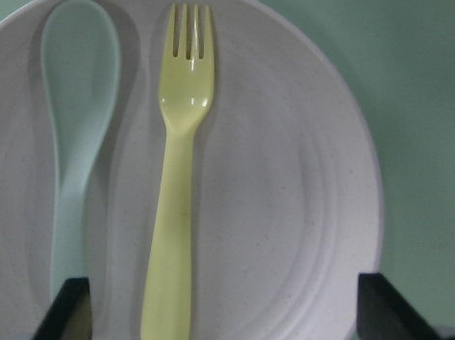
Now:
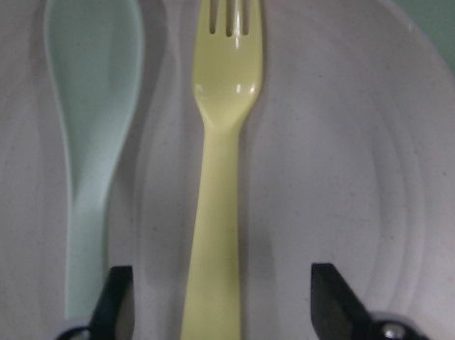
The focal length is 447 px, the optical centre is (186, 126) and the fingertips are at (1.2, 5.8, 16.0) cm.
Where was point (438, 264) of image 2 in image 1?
[345, 244]
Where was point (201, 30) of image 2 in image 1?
[166, 53]
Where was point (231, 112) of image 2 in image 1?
[187, 120]
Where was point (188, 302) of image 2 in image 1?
[149, 271]
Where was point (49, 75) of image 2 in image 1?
[43, 85]
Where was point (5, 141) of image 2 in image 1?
[5, 138]
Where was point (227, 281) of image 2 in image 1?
[181, 254]
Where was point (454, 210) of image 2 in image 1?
[357, 201]
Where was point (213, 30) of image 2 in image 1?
[175, 54]
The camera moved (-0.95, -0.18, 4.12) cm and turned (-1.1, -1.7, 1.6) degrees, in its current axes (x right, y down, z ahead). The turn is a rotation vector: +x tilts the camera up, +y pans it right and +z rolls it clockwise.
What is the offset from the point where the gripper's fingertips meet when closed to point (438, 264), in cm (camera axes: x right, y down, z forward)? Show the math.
Same point in image 1: (345, 244)
Lens distortion: small
Without the rotation = (345, 244) rotated by (1.1, 1.7, -1.6) degrees = (362, 231)
Disparity in x = 362 - 438 = -76 px
Pixels from centre = 362 - 186 = 176 px
Depth = (focal length * move right - pixels from centre * move ahead) / disparity = (447 * (-0.95) - 176 * 4.12) / (-76) = (-424.65 - 725.12) / (-76) = -1149.77 / (-76) = 15.1 cm
Right of the camera = (x - centre x) * depth / focal length = (438 - 186) * 15.1 / 447 = 8.5 cm
Down from the camera = (y - centre y) * depth / focal length = (264 - 126) * 15.1 / 447 = 4.7 cm
Offset = (right, down, depth) - fingertips = (8.5, 4.7, 15.1) - (1.2, 5.8, 16.0) = (7.3, -1.1, -0.9) cm
Between the fingers? no
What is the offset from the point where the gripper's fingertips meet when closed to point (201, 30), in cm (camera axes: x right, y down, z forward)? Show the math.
Same point in image 1: (166, 53)
Lens distortion: small
Without the rotation = (166, 53) rotated by (1.1, 1.7, -1.6) degrees = (177, 45)
Disparity in x = 177 - 201 = -24 px
Pixels from centre = 177 - 186 = -9 px
Depth = (focal length * move right - pixels from centre * move ahead) / disparity = (447 * (-0.95) - (-9) * 4.12) / (-24) = (-424.65 - (-37.08)) / (-24) = -387.57 / (-24) = 16.1 cm
Right of the camera = (x - centre x) * depth / focal length = (201 - 186) * 16.1 / 447 = 0.5 cm
Down from the camera = (y - centre y) * depth / focal length = (30 - 126) * 16.1 / 447 = -3.5 cm
Offset = (right, down, depth) - fingertips = (0.5, -3.5, 16.1) - (1.2, 5.8, 16.0) = (-0.7, -9.3, 0.1) cm
Between the fingers? no
